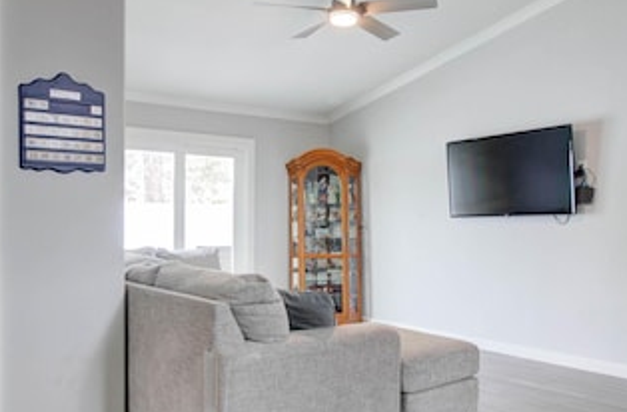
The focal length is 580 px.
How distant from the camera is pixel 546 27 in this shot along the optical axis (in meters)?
5.03

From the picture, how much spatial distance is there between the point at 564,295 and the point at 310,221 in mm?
2960

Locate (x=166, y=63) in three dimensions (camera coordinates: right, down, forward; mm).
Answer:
(-1326, -1260, 5377)

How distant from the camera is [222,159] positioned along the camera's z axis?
657 cm

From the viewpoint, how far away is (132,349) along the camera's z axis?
290 centimetres

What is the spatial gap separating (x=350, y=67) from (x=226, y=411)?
14.5 feet

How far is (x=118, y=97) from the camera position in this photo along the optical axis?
2996mm

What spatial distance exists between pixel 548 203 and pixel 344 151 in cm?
286

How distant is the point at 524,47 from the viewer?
5.18m

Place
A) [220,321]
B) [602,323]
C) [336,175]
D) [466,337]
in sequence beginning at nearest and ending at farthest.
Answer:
[220,321], [602,323], [466,337], [336,175]

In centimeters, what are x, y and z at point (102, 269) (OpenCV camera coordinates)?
(-106, 32, 288)

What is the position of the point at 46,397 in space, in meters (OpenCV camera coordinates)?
(-1.27, 0.91, 2.67)

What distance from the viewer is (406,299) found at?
6.23 metres

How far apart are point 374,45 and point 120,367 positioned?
381 centimetres

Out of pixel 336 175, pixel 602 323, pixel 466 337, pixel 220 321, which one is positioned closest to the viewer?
pixel 220 321

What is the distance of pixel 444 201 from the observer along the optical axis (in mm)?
5815

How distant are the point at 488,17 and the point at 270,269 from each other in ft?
11.1

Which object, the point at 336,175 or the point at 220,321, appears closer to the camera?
the point at 220,321

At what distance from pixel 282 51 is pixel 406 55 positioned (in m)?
1.25

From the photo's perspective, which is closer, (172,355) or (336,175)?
(172,355)

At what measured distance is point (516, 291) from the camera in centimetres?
513

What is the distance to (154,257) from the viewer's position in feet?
14.7

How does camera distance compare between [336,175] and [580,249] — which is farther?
[336,175]
